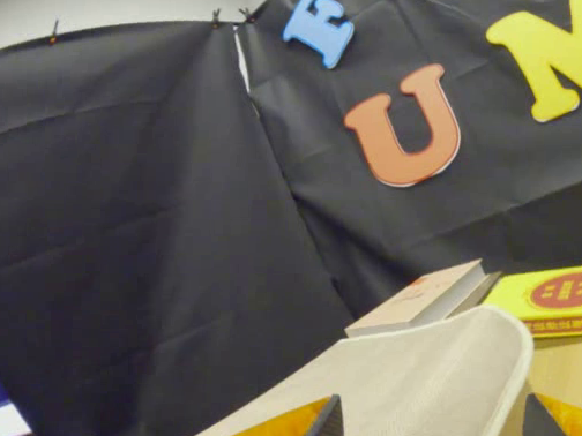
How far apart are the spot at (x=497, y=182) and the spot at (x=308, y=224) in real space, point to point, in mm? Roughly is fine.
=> 624 millimeters.
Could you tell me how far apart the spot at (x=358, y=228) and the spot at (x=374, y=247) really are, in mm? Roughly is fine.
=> 78 millimeters.
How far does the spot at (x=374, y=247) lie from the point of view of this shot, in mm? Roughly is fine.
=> 1033 millimeters.
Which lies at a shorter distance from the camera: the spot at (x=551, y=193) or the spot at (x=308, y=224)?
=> The spot at (x=551, y=193).
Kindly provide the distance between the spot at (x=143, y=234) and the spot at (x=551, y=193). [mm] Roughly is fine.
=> 1056 millimeters.
